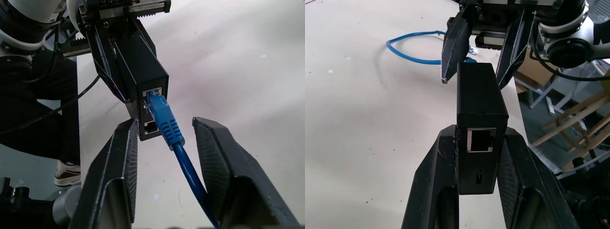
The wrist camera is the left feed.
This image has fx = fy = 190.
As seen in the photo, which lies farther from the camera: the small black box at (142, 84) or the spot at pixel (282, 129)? the spot at pixel (282, 129)
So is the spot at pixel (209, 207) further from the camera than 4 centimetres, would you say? yes
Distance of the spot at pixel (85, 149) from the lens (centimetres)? 26.0 centimetres
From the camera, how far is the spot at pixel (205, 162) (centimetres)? 8.1 centimetres
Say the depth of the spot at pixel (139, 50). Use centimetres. 11.2 centimetres
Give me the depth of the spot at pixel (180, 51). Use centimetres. 29.1 centimetres
